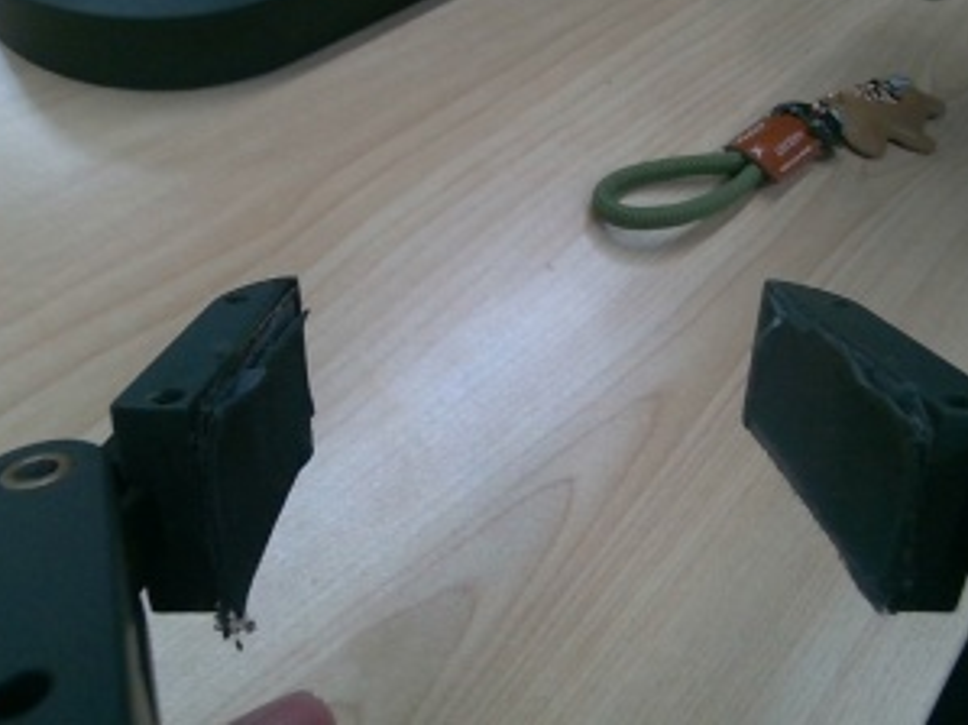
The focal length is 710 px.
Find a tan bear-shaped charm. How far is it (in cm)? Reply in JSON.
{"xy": [882, 108], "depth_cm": 29.2}
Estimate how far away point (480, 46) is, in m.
0.287
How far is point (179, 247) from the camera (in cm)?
21.6
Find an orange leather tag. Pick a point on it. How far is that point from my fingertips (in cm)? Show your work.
Where the fingertips would meet: pixel (517, 306), depth ≈ 10.8 cm
Orange leather tag: pixel (778, 144), depth ≈ 25.8 cm
Ahead = object depth − fingertip depth = 25.8 − 10.8 = 15.0 cm
Right of the fingertips ≈ 10.3 cm
Down from the fingertips ≈ -6.7 cm
Total distance = √(ahead² + right² + down²) = √(15.0² + 10.3² + (-6.7)²) = 19.4 cm
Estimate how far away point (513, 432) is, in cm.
19.7
